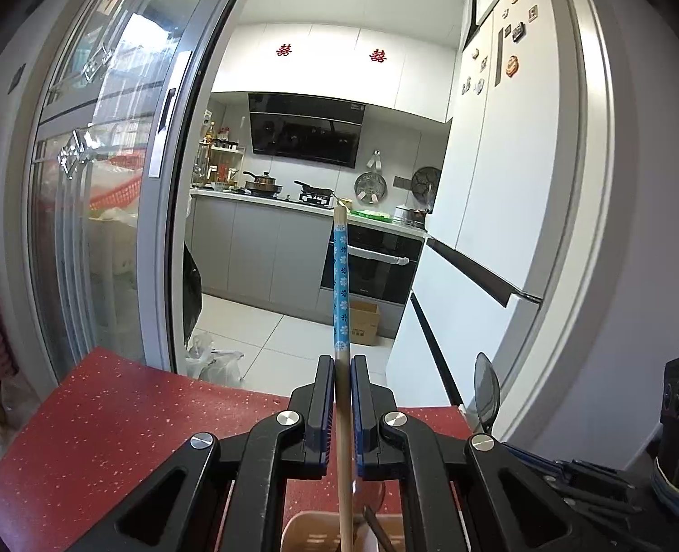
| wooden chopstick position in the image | [340, 272] |
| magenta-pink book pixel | magenta-pink book not found |
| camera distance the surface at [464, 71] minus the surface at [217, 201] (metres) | -0.84 |
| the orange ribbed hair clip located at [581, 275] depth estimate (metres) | not in this picture |
